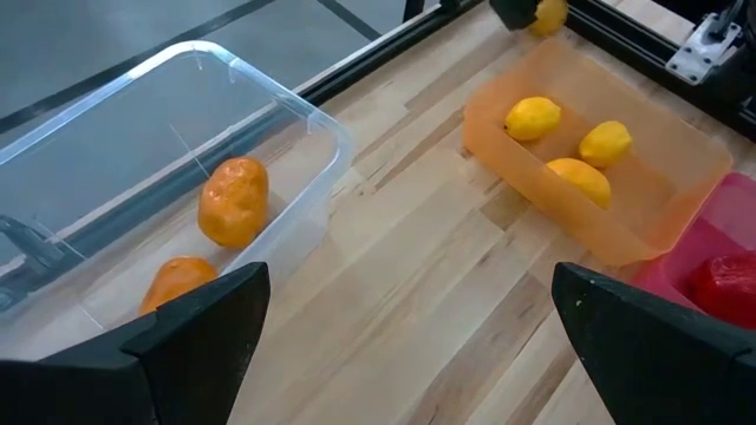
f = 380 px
From the camera's view, which way, left or right, would the gripper need to slide to meet the bright red pepper at (723, 281)? Right
Would shifting the bright red pepper at (723, 281) a little to the right in the picture bring it closer to the yellow lemon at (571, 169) there? No
If this photo were flipped upside down, would the bright red pepper at (723, 281) appear above the yellow lemon? Yes
In the camera's view, shifting the gripper which way, left or right, would widen the sideways gap to the yellow lemon? Left
